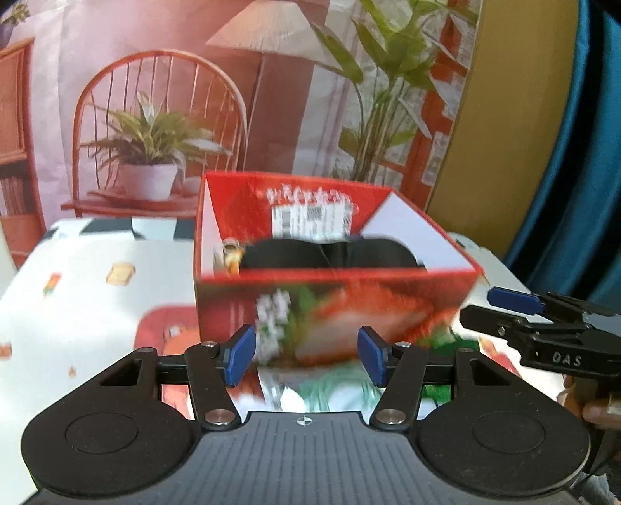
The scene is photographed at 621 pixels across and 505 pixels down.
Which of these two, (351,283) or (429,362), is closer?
(429,362)

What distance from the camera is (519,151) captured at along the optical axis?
1.814 feet

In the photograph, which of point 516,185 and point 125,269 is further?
point 516,185

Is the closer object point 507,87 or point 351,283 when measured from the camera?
point 351,283

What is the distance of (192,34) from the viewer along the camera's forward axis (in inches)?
15.00

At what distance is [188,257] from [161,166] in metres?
0.26

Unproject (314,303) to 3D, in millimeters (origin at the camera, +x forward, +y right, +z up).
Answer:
(227, 6, -34)

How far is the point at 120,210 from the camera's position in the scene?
551 mm

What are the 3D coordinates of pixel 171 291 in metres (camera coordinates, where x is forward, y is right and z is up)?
(0.332, -0.167, -0.038)

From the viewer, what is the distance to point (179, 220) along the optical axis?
486 millimetres

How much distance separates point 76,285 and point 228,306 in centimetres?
26.3

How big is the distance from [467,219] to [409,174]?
0.713ft

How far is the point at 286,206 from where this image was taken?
15.85 inches

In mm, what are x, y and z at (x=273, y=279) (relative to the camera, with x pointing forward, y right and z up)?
(202, -23, -13)

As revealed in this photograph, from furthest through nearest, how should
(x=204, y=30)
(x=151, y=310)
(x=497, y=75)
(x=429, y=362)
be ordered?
(x=497, y=75) > (x=204, y=30) > (x=151, y=310) > (x=429, y=362)

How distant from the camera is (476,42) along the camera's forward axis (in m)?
0.46

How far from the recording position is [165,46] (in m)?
0.38

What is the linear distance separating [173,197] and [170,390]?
1.503ft

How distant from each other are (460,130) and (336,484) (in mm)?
770

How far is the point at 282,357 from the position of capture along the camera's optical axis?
261 millimetres

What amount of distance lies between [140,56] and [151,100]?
0.10 m

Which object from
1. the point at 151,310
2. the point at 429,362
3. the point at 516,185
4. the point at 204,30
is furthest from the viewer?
the point at 516,185

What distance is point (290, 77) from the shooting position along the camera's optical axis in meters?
0.48
